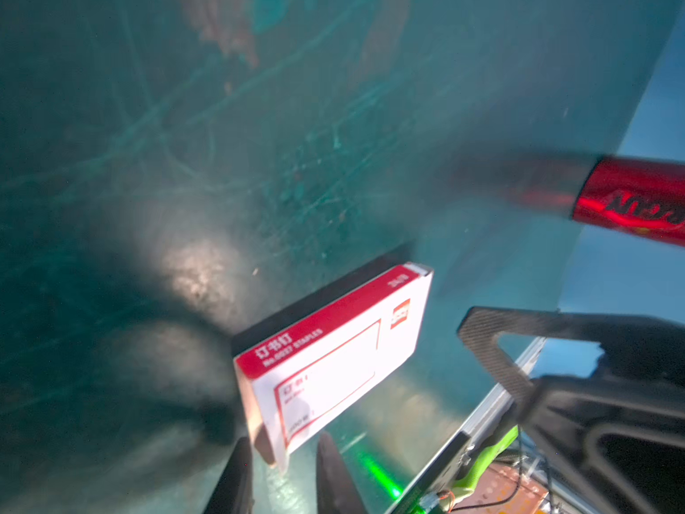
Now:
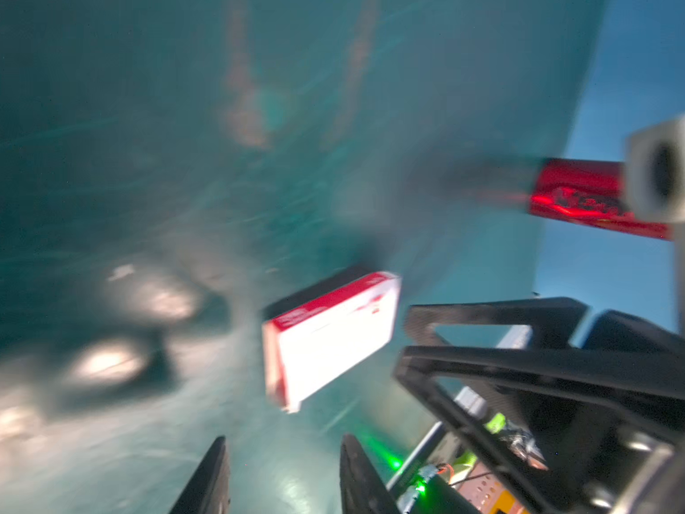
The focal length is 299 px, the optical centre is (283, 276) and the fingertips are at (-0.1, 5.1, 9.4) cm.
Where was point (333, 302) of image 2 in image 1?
[336, 320]
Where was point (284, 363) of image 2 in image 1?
[263, 417]
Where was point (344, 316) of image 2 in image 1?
[352, 337]
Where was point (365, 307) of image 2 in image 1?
[384, 319]
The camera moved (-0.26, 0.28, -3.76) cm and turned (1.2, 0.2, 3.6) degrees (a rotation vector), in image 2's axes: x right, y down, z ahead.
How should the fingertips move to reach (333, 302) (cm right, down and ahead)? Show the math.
In image 1: (336, 320)
Lens distortion: small
Corrected for the turn = (336, 320) rotated by (-1.2, -0.2, -3.6) degrees = (338, 323)
Parallax in y = 323 - 302 = 21 px
Pixels from centre = 323 - 276 = 47 px
Depth = (focal length * move down - pixels from centre * move ahead) / parallax = (299 * 0.28 - 47 * (-3.76)) / 21 = (83.72 - (-176.72)) / 21 = 260.44 / 21 = 12.4 cm
Right of the camera = (x - centre x) * depth / focal length = (333 - 283) * 12.4 / 299 = 2.1 cm
Down from the camera = (y - centre y) * depth / focal length = (302 - 276) * 12.4 / 299 = 1.1 cm
From the fingertips = (right, down, depth) - fingertips = (2.1, 1.1, 12.4) - (-0.1, 5.1, 9.4) = (2.2, -4.0, 3.0) cm
Would closing now pinch that exact spot? no
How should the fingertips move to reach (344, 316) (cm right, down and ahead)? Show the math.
In image 1: (352, 337)
Lens distortion: small
Corrected for the turn = (352, 337) rotated by (-1.2, -0.2, -3.6) degrees = (355, 339)
Parallax in y = 339 - 316 = 23 px
Pixels from centre = 339 - 276 = 63 px
Depth = (focal length * move down - pixels from centre * move ahead) / parallax = (299 * 0.28 - 63 * (-3.76)) / 23 = (83.72 - (-236.88)) / 23 = 320.6 / 23 = 13.9 cm
Right of the camera = (x - centre x) * depth / focal length = (344 - 283) * 13.9 / 299 = 2.8 cm
Down from the camera = (y - centre y) * depth / focal length = (316 - 276) * 13.9 / 299 = 1.9 cm
From the fingertips = (right, down, depth) - fingertips = (2.8, 1.9, 13.9) - (-0.1, 5.1, 9.4) = (2.9, -3.2, 4.5) cm
Would closing now pinch that exact spot? no
